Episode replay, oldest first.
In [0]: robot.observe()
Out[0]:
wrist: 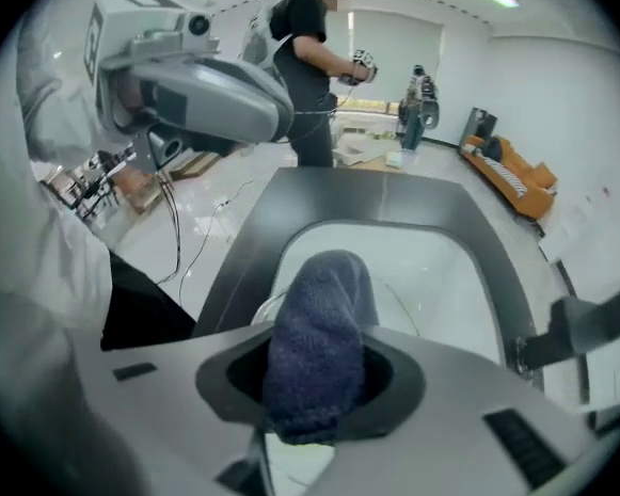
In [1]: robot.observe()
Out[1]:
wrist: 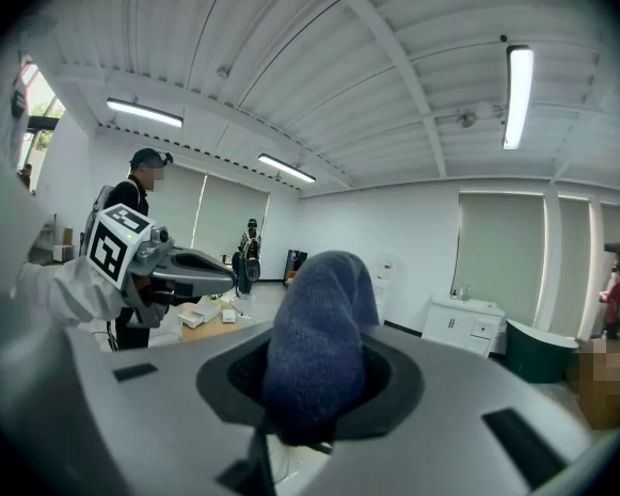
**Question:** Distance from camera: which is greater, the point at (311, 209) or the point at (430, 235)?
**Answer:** the point at (311, 209)

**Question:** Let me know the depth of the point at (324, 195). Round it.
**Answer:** ~4.13 m

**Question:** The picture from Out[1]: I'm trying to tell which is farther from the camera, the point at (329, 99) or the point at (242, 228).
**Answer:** the point at (242, 228)

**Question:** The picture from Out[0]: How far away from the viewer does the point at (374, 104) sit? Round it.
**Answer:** ~2.37 m

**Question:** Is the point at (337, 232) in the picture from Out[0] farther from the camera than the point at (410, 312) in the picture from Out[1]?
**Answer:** no

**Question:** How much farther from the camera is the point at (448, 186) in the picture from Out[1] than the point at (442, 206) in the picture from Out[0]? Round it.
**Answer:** 1.83 m

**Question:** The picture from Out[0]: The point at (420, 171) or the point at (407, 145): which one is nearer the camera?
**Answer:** the point at (420, 171)

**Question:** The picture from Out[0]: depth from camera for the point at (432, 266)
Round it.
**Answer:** ~0.24 m

